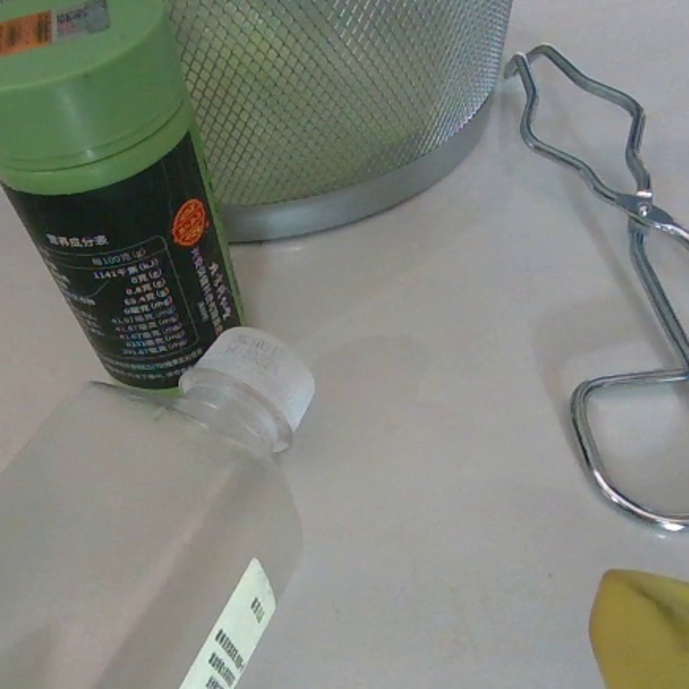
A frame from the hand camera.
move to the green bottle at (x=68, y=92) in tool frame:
Left 4.3 centimetres; up 6.8 centimetres; forward 6.2 centimetres
